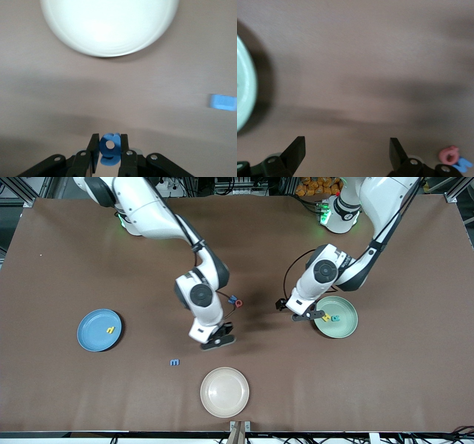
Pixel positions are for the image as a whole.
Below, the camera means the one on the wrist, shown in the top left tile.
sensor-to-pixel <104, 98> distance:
24 cm
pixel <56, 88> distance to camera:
24 cm
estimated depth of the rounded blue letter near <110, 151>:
15 cm
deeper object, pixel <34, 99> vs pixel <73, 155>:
pixel <34, 99>
